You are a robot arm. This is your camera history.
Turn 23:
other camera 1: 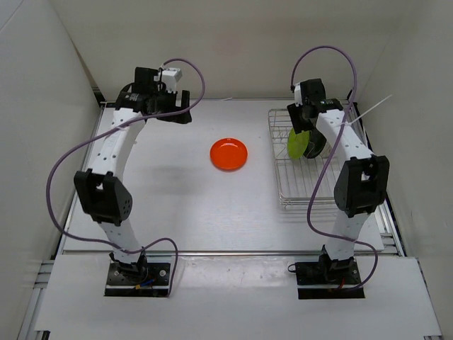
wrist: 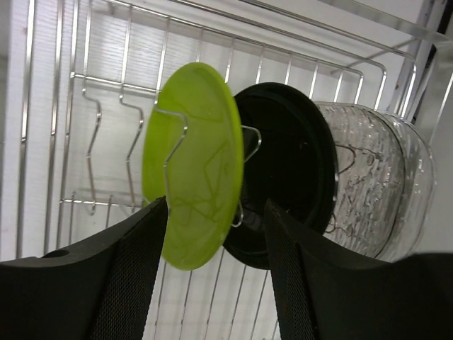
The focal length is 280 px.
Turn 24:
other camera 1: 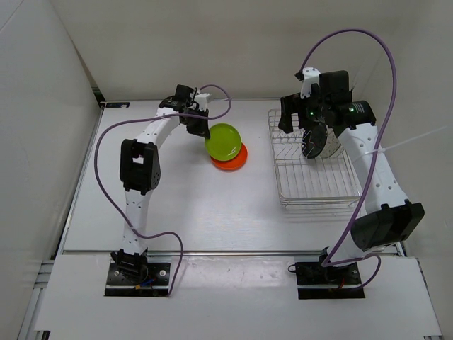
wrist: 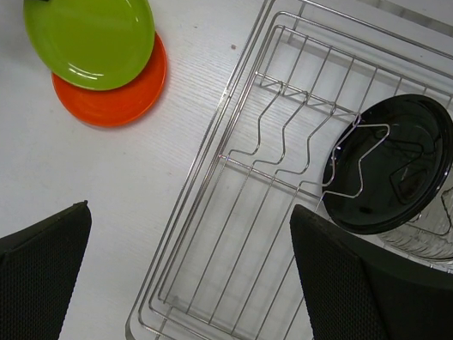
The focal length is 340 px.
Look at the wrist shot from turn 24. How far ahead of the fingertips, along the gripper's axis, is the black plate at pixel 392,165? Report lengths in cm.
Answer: Approximately 13.2 cm.
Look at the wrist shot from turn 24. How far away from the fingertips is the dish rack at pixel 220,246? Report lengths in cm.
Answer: Approximately 29.3 cm.
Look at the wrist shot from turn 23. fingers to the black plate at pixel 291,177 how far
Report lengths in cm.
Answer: Approximately 7.9 cm.
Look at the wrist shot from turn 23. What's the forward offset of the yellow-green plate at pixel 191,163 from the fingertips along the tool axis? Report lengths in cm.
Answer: Approximately 4.9 cm.
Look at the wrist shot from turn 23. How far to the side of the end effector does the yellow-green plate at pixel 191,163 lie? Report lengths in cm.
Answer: Left by 1.9 cm.
